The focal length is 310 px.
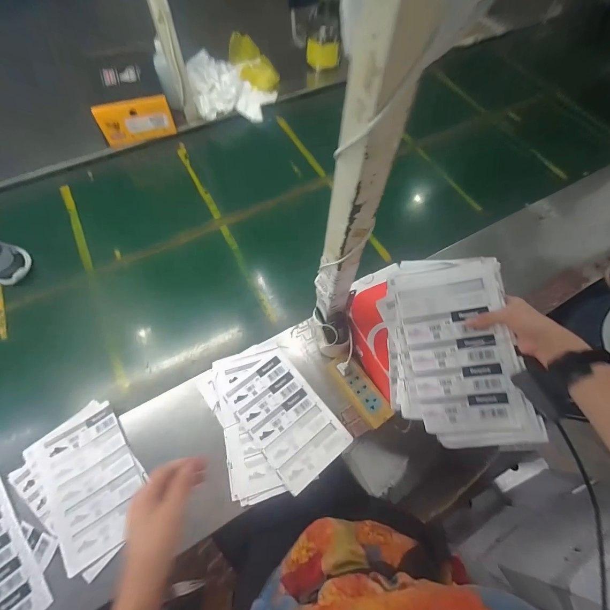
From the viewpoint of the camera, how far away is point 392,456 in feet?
3.293

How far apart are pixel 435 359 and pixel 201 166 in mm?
1067

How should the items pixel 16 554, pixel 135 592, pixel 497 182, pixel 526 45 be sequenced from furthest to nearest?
pixel 526 45 → pixel 497 182 → pixel 16 554 → pixel 135 592

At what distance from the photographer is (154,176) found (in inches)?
44.65

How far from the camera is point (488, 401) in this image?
0.471 metres

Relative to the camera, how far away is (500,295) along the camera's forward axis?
469 mm

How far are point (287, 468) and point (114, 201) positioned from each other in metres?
1.012

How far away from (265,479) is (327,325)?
0.298m

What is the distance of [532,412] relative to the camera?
17.57 inches

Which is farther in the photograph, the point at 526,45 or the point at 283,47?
the point at 526,45

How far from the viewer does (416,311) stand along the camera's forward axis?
49.7cm

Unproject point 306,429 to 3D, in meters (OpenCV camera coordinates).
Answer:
(0.003, 0.239, 0.593)

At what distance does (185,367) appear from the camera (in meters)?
0.686

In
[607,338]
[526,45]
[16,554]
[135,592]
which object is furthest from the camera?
[526,45]

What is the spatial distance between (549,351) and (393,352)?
215 mm

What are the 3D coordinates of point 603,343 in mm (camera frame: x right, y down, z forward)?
(695, 90, 721)

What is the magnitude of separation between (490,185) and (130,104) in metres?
1.225

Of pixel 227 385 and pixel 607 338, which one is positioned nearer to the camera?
pixel 227 385

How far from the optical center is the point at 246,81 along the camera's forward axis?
1.030 metres

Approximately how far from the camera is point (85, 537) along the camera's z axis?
52.3cm

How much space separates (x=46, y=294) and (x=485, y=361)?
105.8 centimetres

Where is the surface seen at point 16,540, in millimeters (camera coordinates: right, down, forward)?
(-473, 386, 510)

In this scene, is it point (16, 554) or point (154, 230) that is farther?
point (154, 230)
